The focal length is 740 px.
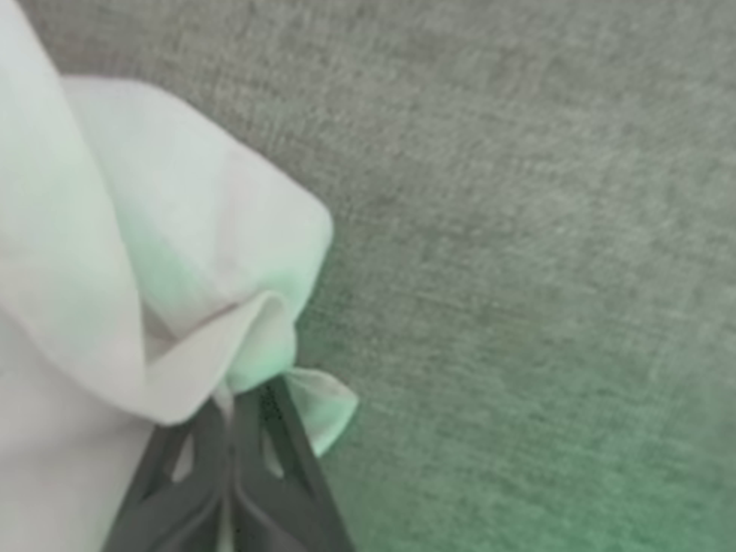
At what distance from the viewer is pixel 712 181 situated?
95 mm

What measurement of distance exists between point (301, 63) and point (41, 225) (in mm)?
37

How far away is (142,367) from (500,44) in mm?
56

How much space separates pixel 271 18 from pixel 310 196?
0.073 feet

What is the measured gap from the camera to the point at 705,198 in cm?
9.5

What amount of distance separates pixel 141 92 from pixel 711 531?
86 mm

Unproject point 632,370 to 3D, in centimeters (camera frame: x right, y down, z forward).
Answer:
(3.0, 1.1, 9.6)

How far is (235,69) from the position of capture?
8.8 centimetres

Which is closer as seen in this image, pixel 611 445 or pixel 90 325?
pixel 90 325

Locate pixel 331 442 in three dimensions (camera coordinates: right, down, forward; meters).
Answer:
(-0.005, 0.020, 0.093)

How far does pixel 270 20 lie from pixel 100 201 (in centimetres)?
3.1

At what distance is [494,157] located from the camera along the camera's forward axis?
0.302 feet

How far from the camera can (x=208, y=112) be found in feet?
0.290

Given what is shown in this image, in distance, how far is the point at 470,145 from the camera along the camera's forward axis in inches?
3.60

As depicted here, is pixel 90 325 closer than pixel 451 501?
Yes

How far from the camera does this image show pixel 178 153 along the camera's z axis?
0.081 meters

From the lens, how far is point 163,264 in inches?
3.14

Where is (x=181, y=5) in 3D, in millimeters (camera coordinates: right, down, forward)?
(-22, -33, 87)

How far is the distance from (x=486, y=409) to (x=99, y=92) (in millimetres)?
60

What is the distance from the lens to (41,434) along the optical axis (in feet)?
0.270
